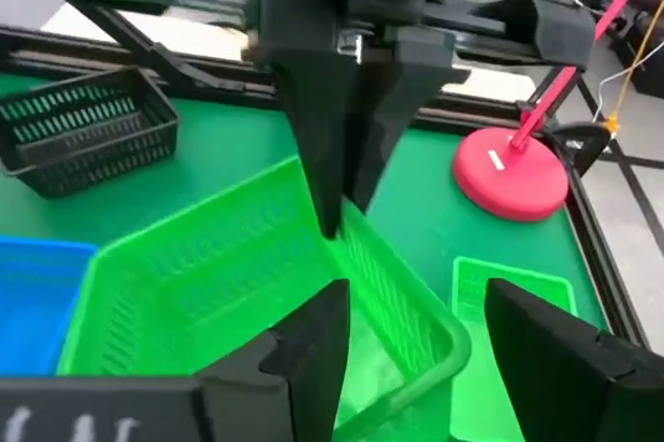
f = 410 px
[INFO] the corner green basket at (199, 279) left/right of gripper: left
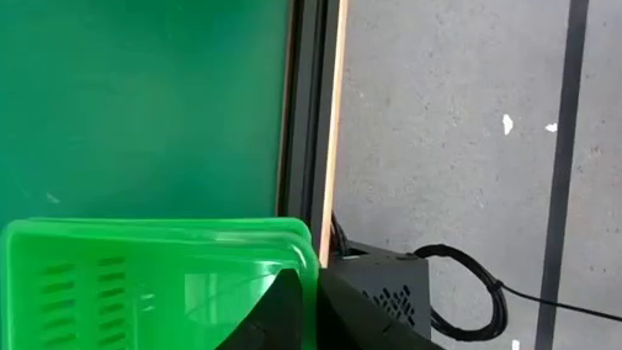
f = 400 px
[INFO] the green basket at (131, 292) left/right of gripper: left
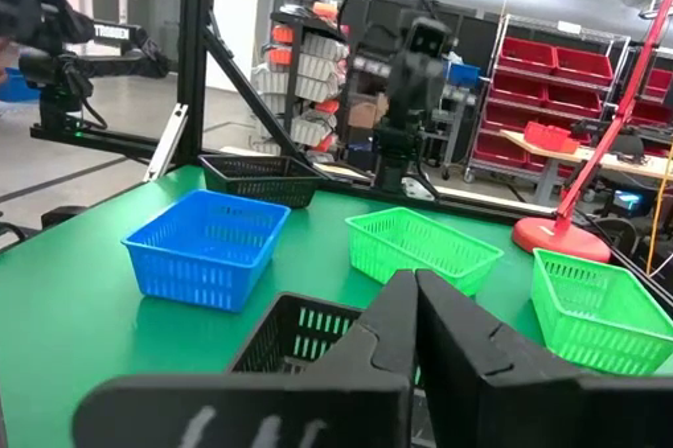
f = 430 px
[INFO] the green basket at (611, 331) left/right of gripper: right
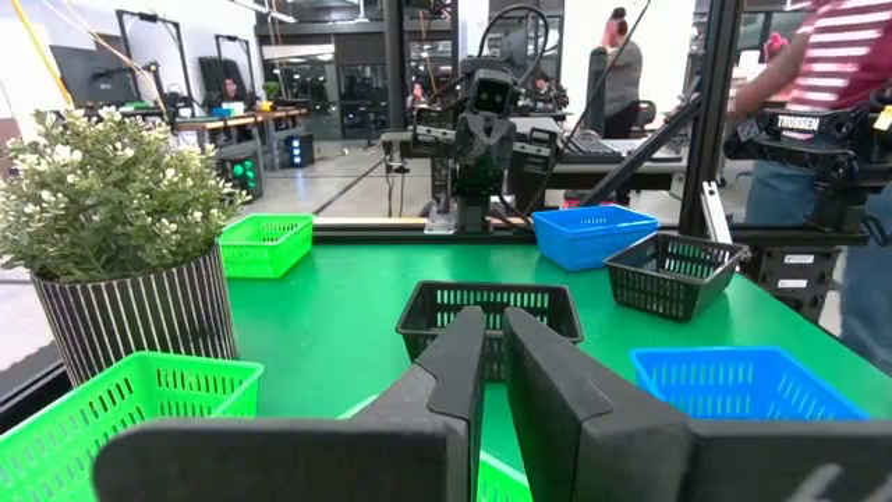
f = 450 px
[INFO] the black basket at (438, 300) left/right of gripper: left
